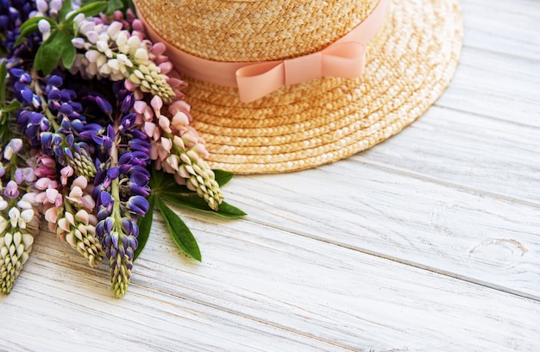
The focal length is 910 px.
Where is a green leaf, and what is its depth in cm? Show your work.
Pixel: (202, 204)
Endpoints: (160, 194), (245, 215)
Apparent size = √((245 - 160)² + (215 - 194)²) = 88 px
Real size ≈ 6.2 cm
Distance = focal length × real size / apparent size = 910 × 6.2 / 88 = 64.1 cm
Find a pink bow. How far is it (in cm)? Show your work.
Pixel: (300, 69)
Endpoints: (238, 84), (364, 55)
Apparent size = √((364 - 238)² + (84 - 55)²) = 129 px
Real size ≈ 9.2 cm
Distance = focal length × real size / apparent size = 910 × 9.2 / 129 = 64.9 cm
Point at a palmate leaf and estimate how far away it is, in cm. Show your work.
Pixel: (181, 199)
Endpoints: (138, 223), (231, 178)
Apparent size = √((231 - 138)² + (223 - 178)²) = 103 px
Real size ≈ 7.3 cm
Distance = focal length × real size / apparent size = 910 × 7.3 / 103 = 64.5 cm
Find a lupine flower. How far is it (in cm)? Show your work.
Pixel: (121, 191)
Endpoints: (117, 296), (124, 92)
Apparent size = √((124 - 117)² + (296 - 92)²) = 204 px
Real size ≈ 13.7 cm
Distance = focal length × real size / apparent size = 910 × 13.7 / 204 = 61.1 cm
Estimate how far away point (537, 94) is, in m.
0.684
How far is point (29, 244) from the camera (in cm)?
62.2
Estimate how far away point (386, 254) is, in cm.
61.3
